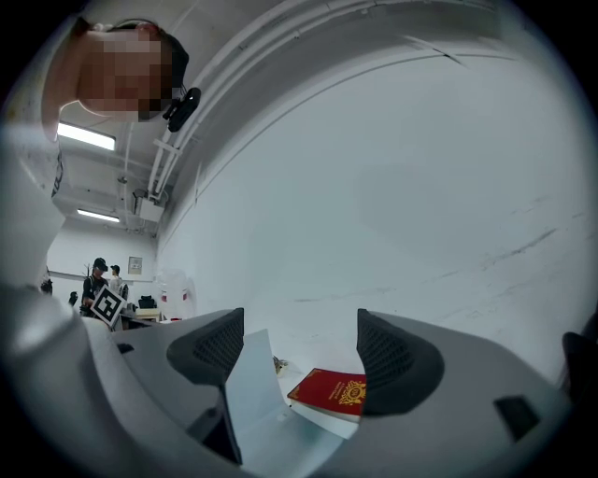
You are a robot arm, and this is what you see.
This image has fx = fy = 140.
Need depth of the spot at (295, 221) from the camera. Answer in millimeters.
555 mm.
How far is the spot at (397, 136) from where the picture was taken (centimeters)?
37.3 cm.
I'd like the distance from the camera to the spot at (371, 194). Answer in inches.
16.2 in.
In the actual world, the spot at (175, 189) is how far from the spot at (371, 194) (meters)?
3.310 m.
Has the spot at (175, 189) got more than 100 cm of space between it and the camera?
Yes.
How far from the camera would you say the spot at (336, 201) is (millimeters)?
473 mm.
